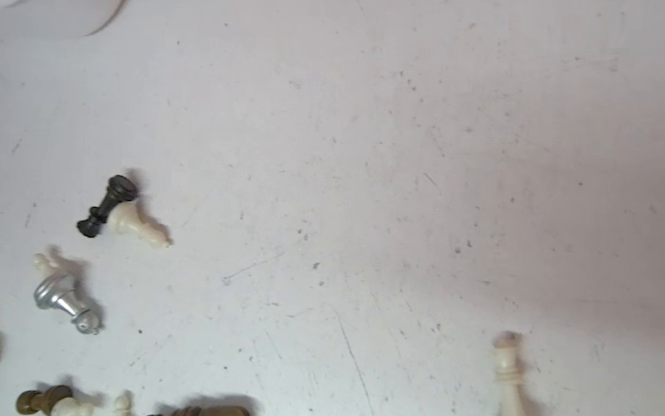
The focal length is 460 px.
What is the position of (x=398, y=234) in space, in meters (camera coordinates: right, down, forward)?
(0.035, 0.013, 0.244)

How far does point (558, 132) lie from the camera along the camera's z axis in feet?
0.743

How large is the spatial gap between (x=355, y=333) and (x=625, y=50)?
187 millimetres

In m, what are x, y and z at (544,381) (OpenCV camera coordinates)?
(0.098, 0.074, 0.212)

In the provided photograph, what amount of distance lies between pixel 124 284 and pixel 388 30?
0.707 ft

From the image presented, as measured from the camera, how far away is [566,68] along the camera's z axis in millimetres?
230

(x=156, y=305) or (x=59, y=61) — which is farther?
(x=59, y=61)

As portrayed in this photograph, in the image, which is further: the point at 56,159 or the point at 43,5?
the point at 56,159

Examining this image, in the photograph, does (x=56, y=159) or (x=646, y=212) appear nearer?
(x=646, y=212)

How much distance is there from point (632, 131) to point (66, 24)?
0.346m

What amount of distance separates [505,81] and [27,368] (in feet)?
1.105

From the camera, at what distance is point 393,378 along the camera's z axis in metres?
0.233

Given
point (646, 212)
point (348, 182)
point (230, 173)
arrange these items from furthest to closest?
point (230, 173)
point (348, 182)
point (646, 212)

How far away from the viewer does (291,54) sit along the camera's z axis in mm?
282

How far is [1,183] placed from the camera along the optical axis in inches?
13.48

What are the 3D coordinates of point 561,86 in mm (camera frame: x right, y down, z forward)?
(115, -57, 229)

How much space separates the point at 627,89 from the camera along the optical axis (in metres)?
0.220

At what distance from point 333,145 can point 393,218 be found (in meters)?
0.053

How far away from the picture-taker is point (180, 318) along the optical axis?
0.278m

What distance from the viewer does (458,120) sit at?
243 mm

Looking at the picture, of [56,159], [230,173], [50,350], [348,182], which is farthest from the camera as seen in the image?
[56,159]

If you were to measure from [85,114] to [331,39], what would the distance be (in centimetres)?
18.2

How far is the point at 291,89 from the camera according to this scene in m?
0.279
